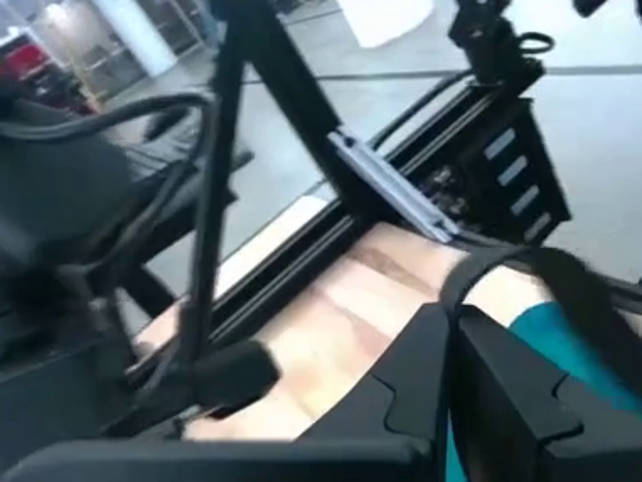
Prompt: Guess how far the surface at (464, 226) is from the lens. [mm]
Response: 617

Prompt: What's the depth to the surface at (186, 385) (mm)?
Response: 276

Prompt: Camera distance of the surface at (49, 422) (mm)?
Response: 215

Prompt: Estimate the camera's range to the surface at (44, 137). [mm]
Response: 233

